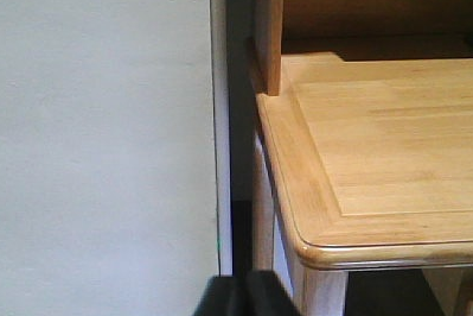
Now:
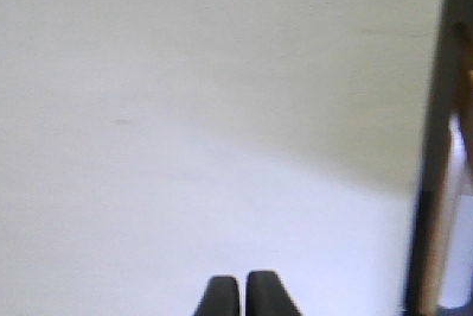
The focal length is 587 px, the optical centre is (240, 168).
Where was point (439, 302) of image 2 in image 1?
out of view
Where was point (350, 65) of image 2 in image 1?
[124, 100]
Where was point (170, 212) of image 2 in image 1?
out of view
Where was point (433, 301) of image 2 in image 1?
out of view
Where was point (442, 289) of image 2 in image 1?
hidden
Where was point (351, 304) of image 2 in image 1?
out of view
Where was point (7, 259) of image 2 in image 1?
out of view
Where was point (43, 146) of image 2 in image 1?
out of view
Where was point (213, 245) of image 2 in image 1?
out of view
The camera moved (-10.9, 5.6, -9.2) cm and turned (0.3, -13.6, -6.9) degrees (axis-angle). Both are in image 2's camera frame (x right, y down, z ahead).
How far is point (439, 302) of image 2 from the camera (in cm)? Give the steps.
Same point in image 1: out of view, so can't triangulate
Depth by eye ≈ 128.6 cm
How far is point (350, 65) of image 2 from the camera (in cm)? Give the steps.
Same point in image 1: (124, 100)
Lens distortion: small
Corrected for the turn = (124, 100) rotated by (-0.3, 13.6, 6.9) degrees = (273, 99)
Parallax in x = 273 − 350 = -77 px
Pixels from centre = 273 − 240 = 33 px
Depth = (focal length × move right − pixels from centre × move ahead) ÷ parallax = (587 × (-10.9) − 33 × (-9.2)) ÷ (-77) = (-6398.3 − (-303.6)) ÷ (-77) = -6094.7 ÷ (-77) = 79.2 cm
